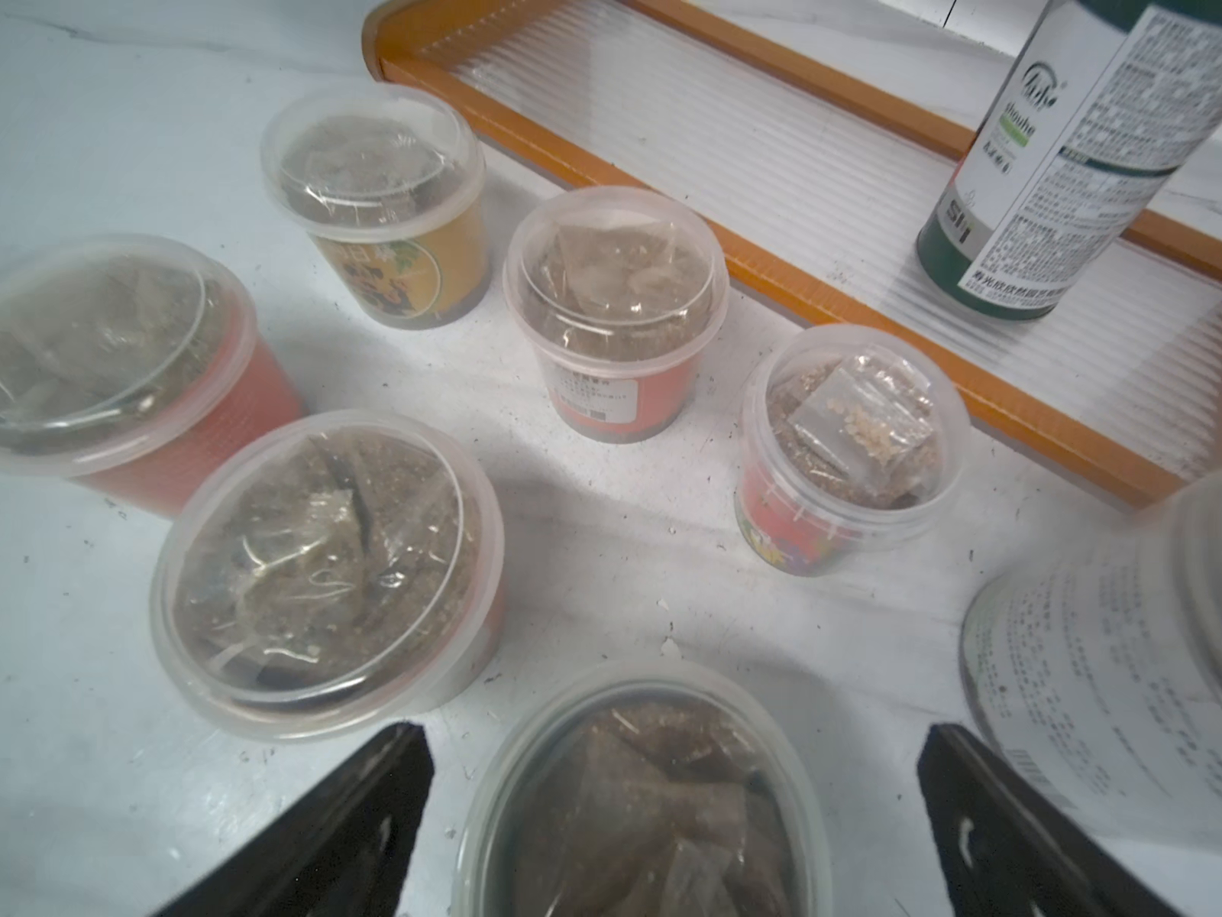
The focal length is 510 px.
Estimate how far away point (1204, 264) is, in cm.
29.4
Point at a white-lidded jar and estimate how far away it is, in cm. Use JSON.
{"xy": [1196, 663], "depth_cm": 11.2}
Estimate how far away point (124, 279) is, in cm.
16.3
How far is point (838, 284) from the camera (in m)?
0.271
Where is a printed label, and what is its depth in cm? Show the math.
Location: (606, 399)
Opposite edges: (554, 387), (637, 404)
Size in pixels = √((637 − 554)² + (404 − 387)²) = 85 px
True size ≈ 3.4 cm
Distance = focal length × true size / size in pixels = 510 × 3.4 / 85 = 20.4 cm
